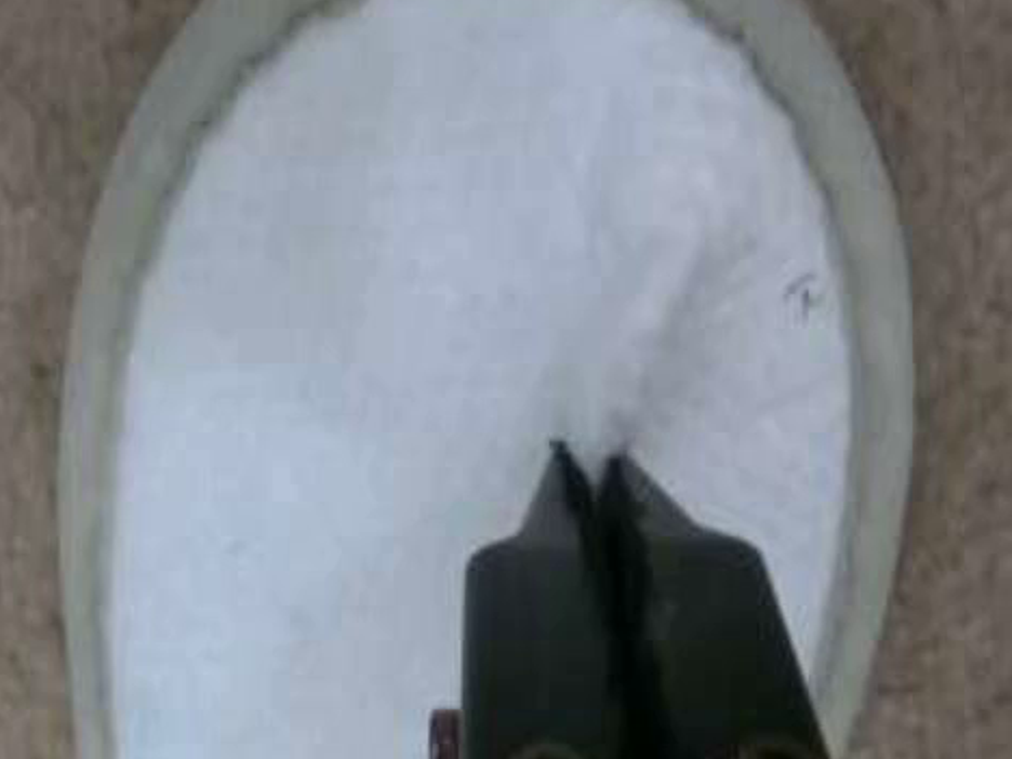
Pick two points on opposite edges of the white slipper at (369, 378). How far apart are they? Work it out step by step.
Real size ≈ 12.2 cm
Edges: (63, 429), (904, 291)
Apparent size = √((904 - 63)² + (429 - 291)²) = 852 px
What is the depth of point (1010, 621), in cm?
13.2
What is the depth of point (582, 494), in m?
0.137
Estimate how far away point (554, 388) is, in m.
0.140
